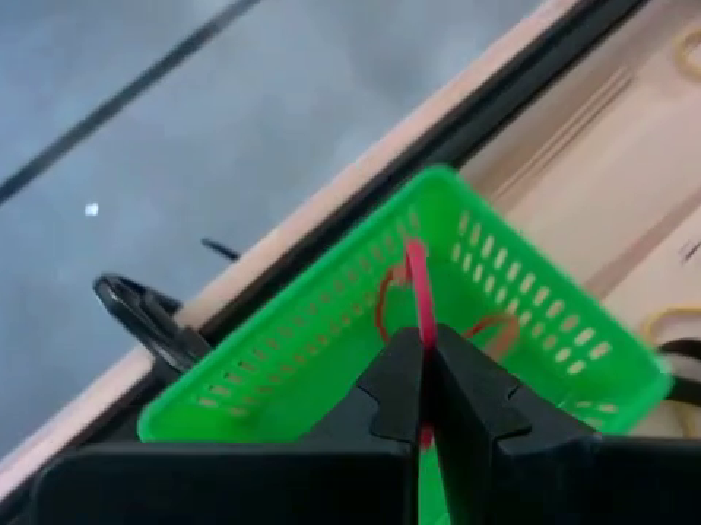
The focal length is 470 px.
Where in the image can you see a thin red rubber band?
(421,298)

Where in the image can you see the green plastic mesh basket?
(336, 336)

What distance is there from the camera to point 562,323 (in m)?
0.172

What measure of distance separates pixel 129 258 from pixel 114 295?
4.082 ft

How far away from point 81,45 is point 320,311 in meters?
1.935

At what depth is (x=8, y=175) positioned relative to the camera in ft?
5.166

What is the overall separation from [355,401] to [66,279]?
153.6 centimetres

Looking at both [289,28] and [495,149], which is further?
[289,28]

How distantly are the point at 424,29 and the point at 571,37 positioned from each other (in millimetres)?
1303

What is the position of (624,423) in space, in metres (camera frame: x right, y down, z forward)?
(0.086, 0.051, 0.141)

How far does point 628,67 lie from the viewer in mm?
242

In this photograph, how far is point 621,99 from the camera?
238 millimetres

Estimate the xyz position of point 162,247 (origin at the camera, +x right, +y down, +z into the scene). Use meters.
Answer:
(-0.514, -0.042, 1.340)

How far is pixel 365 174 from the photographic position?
0.778ft

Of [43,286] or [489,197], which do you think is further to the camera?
[43,286]

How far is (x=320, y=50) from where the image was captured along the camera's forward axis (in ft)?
4.793

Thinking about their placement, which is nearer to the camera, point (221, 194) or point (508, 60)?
point (508, 60)

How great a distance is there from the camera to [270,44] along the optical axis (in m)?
1.514

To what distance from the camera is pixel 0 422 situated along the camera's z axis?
1275mm
